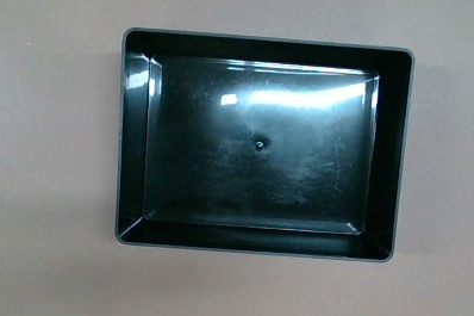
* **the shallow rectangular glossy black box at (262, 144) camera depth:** 61.5cm
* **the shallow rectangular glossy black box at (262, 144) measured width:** 33.1cm
